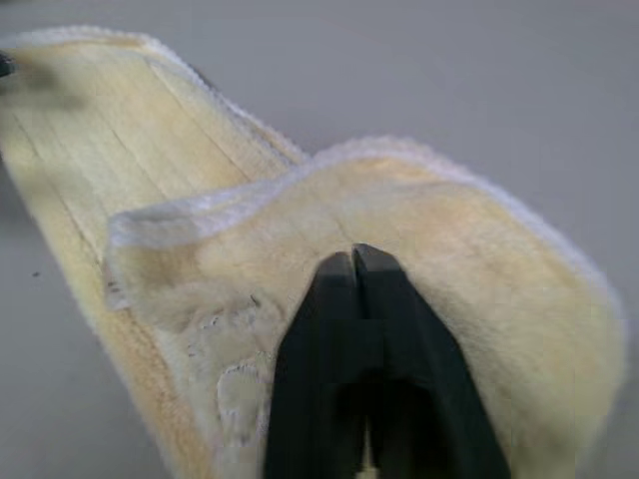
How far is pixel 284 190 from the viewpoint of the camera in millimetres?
130

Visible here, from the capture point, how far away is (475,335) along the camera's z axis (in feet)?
0.302

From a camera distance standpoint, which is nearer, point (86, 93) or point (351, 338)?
point (351, 338)

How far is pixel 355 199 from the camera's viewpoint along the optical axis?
0.122 meters

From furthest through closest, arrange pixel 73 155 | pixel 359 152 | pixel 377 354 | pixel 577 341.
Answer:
pixel 73 155, pixel 359 152, pixel 577 341, pixel 377 354

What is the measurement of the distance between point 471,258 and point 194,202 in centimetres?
9.2

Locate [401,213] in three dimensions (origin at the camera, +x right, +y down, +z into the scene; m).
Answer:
(0.026, -0.008, 0.116)

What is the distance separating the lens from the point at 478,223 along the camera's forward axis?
10.9 cm

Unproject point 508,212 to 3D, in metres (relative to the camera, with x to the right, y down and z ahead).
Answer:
(0.054, -0.008, 0.109)

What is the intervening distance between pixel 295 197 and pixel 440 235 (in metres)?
0.047

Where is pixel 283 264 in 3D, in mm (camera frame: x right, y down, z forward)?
(-9, 7, 113)

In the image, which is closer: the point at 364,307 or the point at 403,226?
the point at 364,307

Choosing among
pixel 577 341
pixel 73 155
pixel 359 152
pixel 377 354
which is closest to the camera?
pixel 377 354

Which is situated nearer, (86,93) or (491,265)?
(491,265)

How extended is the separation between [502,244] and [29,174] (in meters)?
0.196

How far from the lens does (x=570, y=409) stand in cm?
8.3

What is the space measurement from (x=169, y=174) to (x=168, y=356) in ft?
0.285

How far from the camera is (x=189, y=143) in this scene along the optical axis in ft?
0.579

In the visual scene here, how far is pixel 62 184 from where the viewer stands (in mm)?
170

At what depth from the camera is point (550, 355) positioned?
0.291ft

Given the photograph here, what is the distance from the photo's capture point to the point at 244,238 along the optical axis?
0.120 m

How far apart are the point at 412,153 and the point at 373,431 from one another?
91mm
